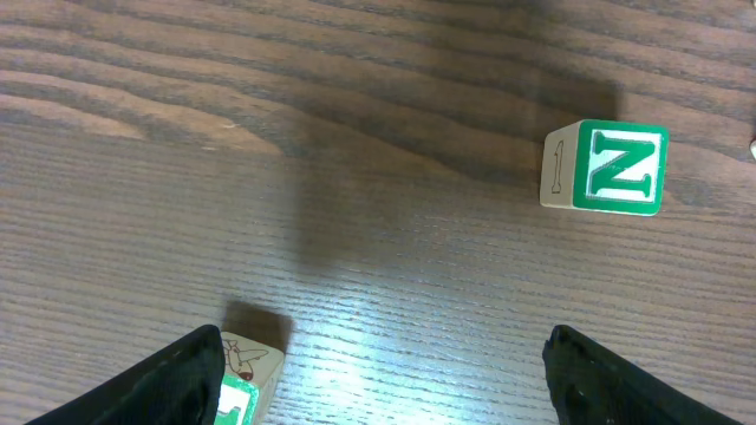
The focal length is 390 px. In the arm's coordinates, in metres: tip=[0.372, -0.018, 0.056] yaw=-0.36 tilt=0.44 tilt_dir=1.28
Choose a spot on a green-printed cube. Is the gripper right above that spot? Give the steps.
Green-printed cube: pixel (252, 377)
Where the gripper would land: (383, 291)
Offset right in the picture ≈ -0.046 m
Offset up in the picture ≈ -0.026 m
Picture right, in the arm's axes = (cos(yaw), sin(yaw)) = (cos(-0.36), sin(-0.36)) = (0.936, -0.352)
Picture up, in the arm's axes = (-sin(yaw), cos(yaw)) = (0.352, 0.936)
Move = offset right × picture right + offset up × picture up = -0.046 × (0.936, -0.352) + (-0.026) × (0.352, 0.936) = (-0.052, -0.008) m
New position = tip + move = (0.372, -0.018) + (-0.052, -0.008) = (0.320, -0.026) m
Distance to move = √((-0.052)² + (-0.008)²) = 0.053 m
Lined up (within 0.02 m)? 0.053 ≥ 0.02, so no
